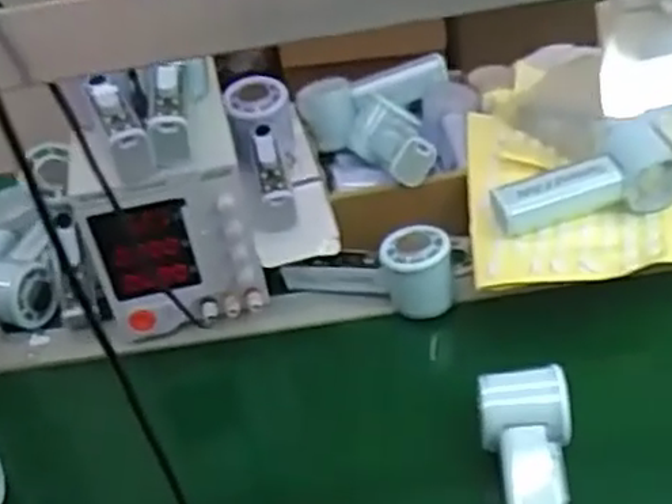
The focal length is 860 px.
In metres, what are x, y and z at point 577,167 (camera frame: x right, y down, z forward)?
(0.198, -0.068, 0.700)

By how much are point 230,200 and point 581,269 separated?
10.92 inches

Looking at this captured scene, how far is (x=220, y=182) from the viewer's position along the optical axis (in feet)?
2.22

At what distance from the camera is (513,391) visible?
579 mm

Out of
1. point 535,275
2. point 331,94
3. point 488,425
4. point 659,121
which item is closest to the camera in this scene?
point 488,425

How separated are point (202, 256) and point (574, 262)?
0.30 m

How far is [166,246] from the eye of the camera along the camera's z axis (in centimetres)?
69.4

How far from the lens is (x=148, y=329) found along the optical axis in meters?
0.74

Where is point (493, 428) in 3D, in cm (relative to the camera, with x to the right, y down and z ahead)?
(10.8, 12.1, 57.4)

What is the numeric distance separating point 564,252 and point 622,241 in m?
0.05

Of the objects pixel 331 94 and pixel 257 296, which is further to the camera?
pixel 331 94

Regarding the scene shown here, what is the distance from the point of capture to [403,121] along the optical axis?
2.699 ft

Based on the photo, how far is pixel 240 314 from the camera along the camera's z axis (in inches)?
29.30

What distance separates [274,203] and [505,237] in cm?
19.6

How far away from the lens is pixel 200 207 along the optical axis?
0.68 meters

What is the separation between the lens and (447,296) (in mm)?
718

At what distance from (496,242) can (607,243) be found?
0.09m

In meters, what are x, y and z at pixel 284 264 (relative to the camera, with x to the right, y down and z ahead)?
(-0.044, 0.012, 0.752)

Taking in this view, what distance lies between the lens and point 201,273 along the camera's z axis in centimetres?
71.3

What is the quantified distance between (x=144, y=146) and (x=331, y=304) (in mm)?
209

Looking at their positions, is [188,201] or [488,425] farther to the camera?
[188,201]

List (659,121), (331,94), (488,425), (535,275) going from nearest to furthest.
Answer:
(488,425), (535,275), (659,121), (331,94)

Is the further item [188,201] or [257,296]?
[257,296]
